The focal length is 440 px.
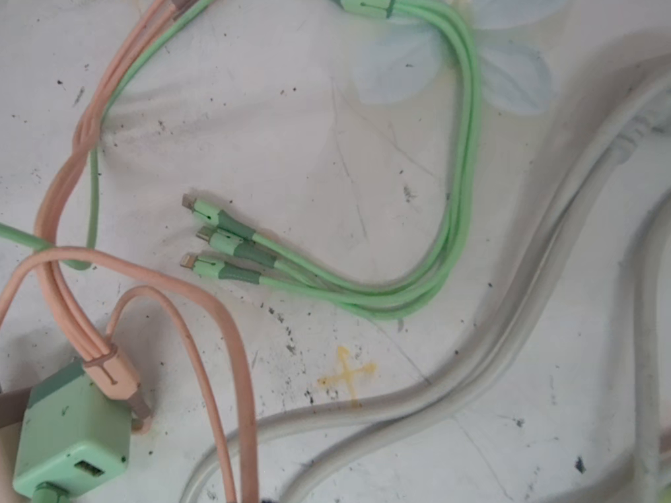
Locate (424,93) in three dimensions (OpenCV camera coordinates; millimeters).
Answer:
(38, -68, 220)

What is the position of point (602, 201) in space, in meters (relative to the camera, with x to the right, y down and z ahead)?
(0.109, -0.019, 0.214)

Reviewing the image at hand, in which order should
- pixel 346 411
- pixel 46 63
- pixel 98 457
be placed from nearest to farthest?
1. pixel 98 457
2. pixel 346 411
3. pixel 46 63

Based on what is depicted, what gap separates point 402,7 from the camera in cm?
22.0

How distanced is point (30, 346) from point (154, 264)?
0.075 metres

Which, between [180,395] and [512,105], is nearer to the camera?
[180,395]

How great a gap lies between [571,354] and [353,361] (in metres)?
0.089

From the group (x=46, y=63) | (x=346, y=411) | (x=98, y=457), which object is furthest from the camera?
(x=46, y=63)

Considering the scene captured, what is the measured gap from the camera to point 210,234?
0.204m

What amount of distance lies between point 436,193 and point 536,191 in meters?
0.041

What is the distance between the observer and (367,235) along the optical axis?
0.210 meters

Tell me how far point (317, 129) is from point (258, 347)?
0.330ft

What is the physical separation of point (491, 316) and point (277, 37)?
0.158 m

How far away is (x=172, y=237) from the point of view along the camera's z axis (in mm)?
207

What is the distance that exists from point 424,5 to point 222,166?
11.4cm

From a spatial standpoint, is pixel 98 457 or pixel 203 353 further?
pixel 203 353

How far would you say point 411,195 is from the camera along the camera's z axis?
213mm

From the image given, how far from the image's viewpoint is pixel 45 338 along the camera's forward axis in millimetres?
198

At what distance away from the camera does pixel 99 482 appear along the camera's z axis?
0.513 feet

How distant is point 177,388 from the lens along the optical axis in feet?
0.648

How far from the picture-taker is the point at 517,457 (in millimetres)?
198

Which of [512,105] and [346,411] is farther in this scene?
[512,105]

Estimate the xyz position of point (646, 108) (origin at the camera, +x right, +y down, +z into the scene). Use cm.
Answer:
(11.0, -4.8, 19.0)
